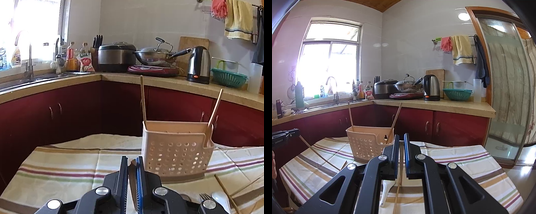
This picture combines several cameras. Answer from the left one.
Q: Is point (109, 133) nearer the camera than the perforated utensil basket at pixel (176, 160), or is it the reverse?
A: The nearer one is the perforated utensil basket at pixel (176, 160).
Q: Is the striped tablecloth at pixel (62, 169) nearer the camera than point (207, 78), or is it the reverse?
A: The nearer one is the striped tablecloth at pixel (62, 169).
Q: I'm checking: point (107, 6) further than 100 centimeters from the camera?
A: yes
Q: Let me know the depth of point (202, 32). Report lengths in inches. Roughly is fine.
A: 43 inches or so.
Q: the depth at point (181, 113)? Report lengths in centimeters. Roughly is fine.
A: The depth is 78 centimeters.
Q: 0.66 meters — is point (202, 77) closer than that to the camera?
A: no
